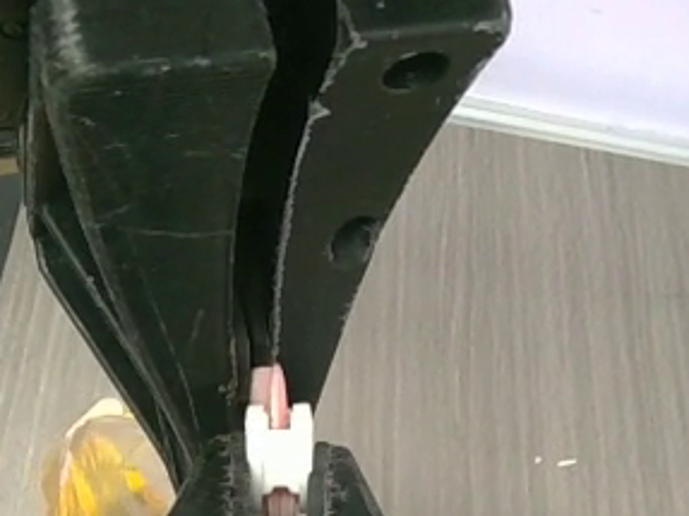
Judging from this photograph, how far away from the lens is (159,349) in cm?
13.5

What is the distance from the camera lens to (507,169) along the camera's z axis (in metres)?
0.650

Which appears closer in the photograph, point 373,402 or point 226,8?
point 226,8

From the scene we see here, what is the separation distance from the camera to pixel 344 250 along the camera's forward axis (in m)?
0.138

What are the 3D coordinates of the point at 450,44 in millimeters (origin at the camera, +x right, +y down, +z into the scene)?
(12, -23, 108)

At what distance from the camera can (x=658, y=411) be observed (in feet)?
1.865

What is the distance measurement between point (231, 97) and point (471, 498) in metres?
0.444

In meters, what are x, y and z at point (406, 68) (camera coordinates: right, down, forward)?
(0.007, -0.021, 0.110)

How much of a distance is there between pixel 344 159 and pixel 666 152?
24.89 inches

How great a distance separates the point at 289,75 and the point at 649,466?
492 millimetres

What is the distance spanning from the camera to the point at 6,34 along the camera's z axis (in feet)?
0.345

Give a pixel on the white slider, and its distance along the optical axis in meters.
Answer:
(282, 447), 0.136 meters

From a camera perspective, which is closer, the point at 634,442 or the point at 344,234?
the point at 344,234

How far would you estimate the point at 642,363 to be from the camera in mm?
585

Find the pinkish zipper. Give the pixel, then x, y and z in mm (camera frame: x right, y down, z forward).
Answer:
(277, 387), at (-10, 20, 143)

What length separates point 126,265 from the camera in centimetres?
12.2

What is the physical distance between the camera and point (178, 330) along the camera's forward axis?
133 millimetres

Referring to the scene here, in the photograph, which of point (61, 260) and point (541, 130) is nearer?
point (61, 260)
